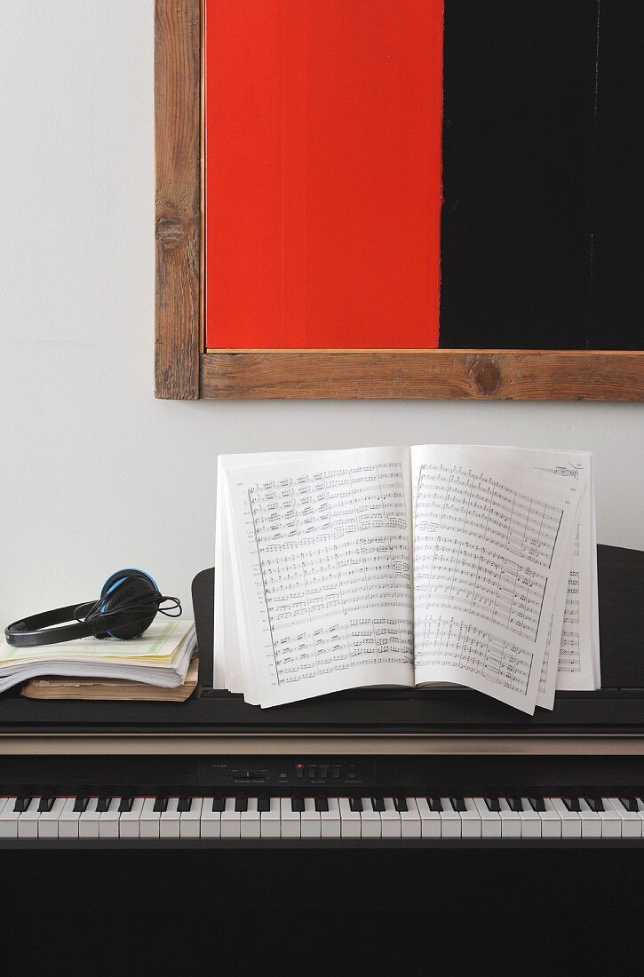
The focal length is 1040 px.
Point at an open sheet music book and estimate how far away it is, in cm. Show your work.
Location: (408, 574)
Endpoints: (217, 574), (595, 570)
Span in pixels = √((595 − 217)² + (574 − 570)²) = 378 px
Physical span ≈ 44.8 cm
Distance from the camera = focal length × physical span ÷ span in pixels = 1040 × 44.8 ÷ 378 = 123.3 cm
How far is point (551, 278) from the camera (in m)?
1.527
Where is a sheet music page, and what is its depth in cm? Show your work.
Location: (486, 568)
Endpoints: (480, 449), (491, 695)
Span in pixels = √((491 − 480)² + (695 − 449)²) = 246 px
Physical span ≈ 29.1 cm
Distance from the camera = focal length × physical span ÷ span in pixels = 1040 × 29.1 ÷ 246 = 123.0 cm
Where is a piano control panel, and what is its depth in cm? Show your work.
Location: (286, 772)
Endpoints: (198, 772), (372, 772)
Span in pixels = 372 − 198 = 174 px
Physical span ≈ 20.3 cm
Distance from the camera = focal length × physical span ÷ span in pixels = 1040 × 20.3 ÷ 174 = 121.3 cm
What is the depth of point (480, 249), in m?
1.519
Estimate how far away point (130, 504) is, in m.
1.552
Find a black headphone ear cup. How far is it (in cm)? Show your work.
Location: (129, 593)
Endpoints: (130, 570), (130, 637)
Span in pixels = 637 − 570 = 67 px
Physical span ≈ 8.3 cm
Distance from the camera = focal length × physical span ÷ span in pixels = 1040 × 8.3 ÷ 67 = 128.8 cm
